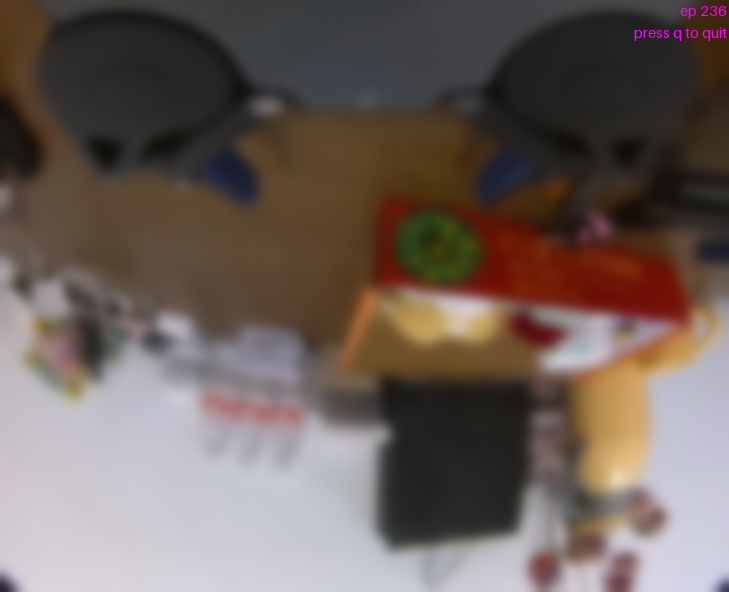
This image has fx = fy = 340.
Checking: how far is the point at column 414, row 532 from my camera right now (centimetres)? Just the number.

41.5

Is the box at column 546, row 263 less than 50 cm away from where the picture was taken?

Yes.

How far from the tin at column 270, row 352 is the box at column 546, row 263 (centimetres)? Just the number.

39.8

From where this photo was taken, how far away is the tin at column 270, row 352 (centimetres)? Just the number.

48.6

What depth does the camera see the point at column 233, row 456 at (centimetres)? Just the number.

52.4

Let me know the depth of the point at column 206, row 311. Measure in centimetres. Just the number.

45.4

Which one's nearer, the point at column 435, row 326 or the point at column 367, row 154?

point at column 367, row 154

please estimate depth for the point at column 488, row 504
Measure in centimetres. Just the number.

45.2

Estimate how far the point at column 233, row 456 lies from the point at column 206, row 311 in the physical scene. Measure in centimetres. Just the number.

27.8

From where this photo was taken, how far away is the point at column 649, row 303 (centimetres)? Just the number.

21.2

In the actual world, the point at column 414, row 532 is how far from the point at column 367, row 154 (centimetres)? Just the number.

50.8

